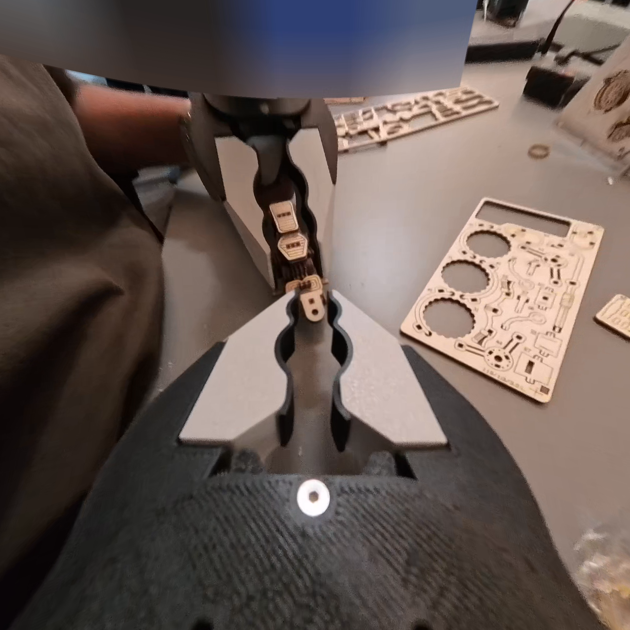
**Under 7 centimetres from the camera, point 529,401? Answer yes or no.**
no

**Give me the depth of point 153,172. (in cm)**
165.9 centimetres

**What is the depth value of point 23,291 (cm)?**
14.9 centimetres

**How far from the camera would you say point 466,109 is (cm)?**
34.0 centimetres

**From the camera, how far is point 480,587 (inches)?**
1.6 inches

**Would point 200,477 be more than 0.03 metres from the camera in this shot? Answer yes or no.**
yes

